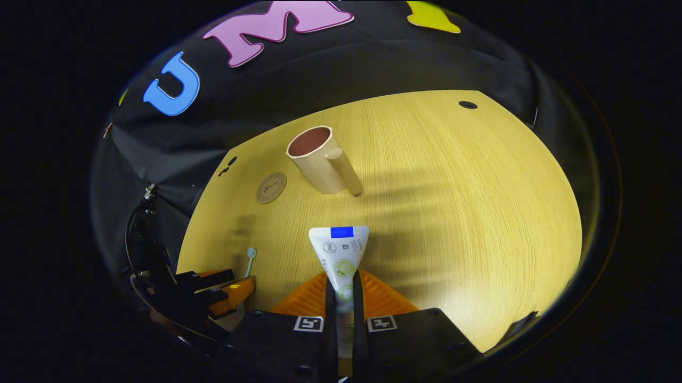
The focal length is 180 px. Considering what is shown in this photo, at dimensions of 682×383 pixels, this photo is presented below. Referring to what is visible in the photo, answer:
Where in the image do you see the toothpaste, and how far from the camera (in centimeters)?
(341,254), 12.4 centimeters

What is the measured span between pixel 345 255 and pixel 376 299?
0.046 m

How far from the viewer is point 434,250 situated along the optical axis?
15.5 centimetres

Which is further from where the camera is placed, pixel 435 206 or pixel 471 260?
pixel 435 206

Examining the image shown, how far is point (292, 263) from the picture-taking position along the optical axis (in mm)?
211

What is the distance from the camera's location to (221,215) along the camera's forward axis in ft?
1.225

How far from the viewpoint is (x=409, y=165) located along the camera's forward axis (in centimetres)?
23.7

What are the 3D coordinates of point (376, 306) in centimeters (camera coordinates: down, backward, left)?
(7.6, -8.3, -2.1)

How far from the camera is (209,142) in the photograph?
538 millimetres

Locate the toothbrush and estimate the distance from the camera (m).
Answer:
(251, 256), 0.238 m

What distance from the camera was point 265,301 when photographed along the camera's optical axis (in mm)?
185

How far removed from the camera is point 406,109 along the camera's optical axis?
33.3cm

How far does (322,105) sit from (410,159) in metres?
0.389

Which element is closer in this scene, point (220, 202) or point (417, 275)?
point (417, 275)

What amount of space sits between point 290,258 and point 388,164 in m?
0.214

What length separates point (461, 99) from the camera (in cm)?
29.0

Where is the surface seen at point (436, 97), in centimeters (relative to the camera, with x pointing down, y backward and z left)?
(-29.7, -33.0, -24.9)

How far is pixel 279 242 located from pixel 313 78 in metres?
0.473
